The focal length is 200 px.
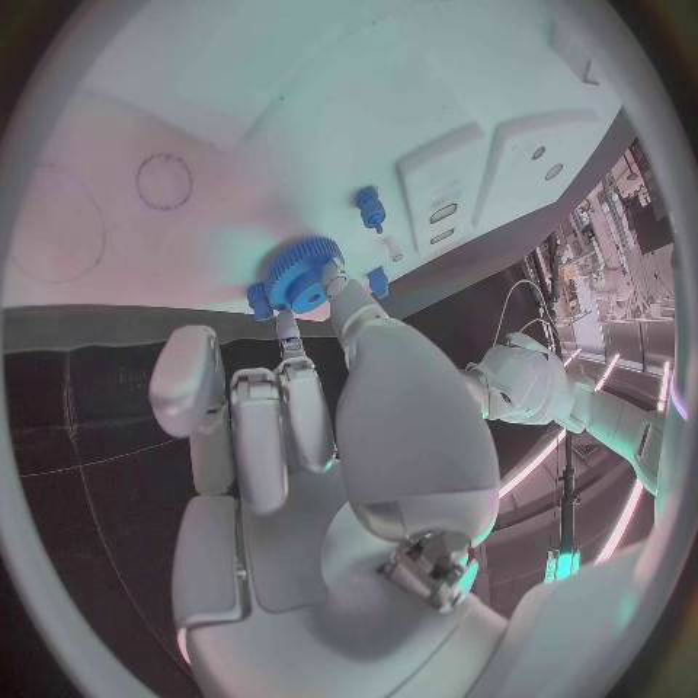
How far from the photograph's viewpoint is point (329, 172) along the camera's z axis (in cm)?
7.9

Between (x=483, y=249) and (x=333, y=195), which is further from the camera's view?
(x=483, y=249)

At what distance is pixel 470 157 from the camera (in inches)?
3.10

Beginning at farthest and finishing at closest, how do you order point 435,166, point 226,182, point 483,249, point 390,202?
point 483,249 > point 390,202 > point 435,166 > point 226,182

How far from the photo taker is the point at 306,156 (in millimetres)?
67

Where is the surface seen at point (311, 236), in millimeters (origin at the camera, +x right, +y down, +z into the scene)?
(-20, -59, 120)

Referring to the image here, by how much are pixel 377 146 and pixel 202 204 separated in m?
0.081

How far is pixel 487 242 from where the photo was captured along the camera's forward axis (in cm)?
22.4

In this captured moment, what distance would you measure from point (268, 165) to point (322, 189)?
0.103 feet

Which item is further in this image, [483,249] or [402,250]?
[483,249]

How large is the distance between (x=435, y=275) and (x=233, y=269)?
0.308 meters

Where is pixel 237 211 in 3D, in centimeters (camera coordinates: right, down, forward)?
(-5.0, -5.3, 7.8)

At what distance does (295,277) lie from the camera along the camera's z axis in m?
0.125

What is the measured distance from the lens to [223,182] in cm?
6.1

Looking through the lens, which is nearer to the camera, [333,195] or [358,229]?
[333,195]

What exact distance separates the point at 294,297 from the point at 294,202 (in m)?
0.053

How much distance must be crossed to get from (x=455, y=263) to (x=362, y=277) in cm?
18.4

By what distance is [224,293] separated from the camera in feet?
0.442

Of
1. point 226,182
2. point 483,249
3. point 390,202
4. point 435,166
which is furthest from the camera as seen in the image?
point 483,249

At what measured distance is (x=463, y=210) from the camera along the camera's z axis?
13.0 centimetres

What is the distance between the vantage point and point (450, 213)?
0.127 metres

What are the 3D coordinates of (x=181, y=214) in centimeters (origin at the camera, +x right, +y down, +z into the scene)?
(-7.1, -4.7, 6.1)

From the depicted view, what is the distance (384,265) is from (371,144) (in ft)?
0.449
